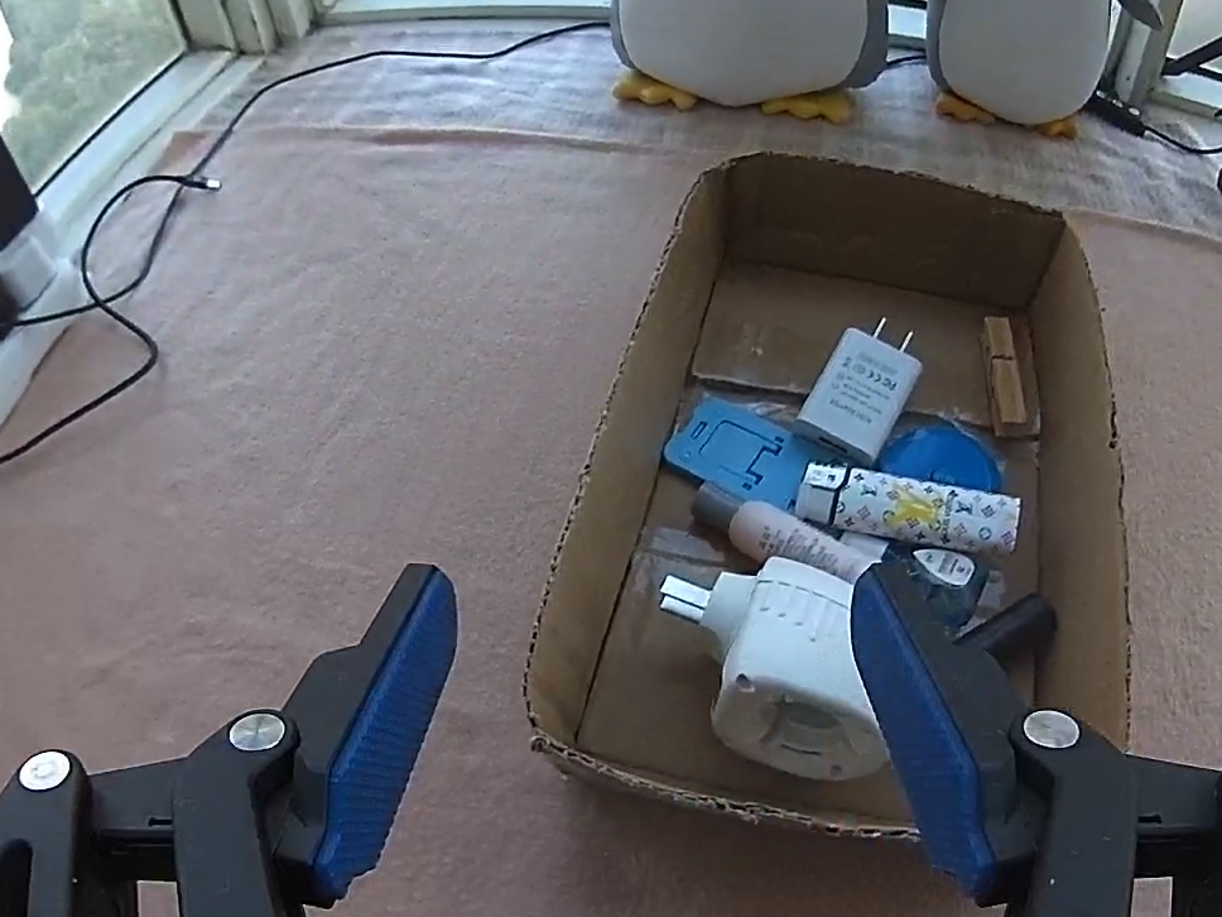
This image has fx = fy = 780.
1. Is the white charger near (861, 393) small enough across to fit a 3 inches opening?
yes
